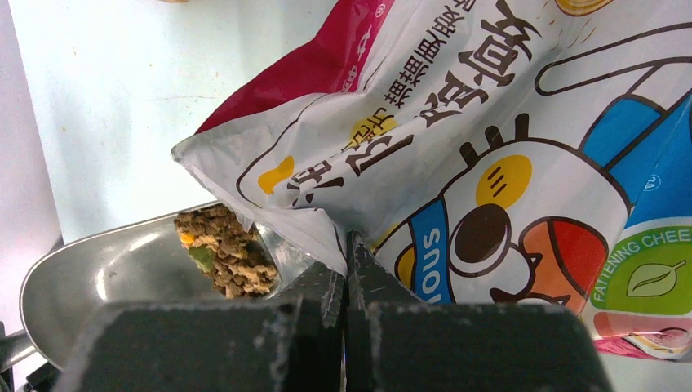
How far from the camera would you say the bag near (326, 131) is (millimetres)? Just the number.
169
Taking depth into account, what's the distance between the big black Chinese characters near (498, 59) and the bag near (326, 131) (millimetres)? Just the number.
85
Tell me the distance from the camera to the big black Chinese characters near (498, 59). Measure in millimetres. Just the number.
159
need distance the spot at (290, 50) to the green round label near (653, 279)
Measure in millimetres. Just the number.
312
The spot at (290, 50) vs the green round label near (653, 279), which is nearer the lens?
green round label near (653, 279)
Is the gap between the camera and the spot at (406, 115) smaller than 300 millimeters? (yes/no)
yes
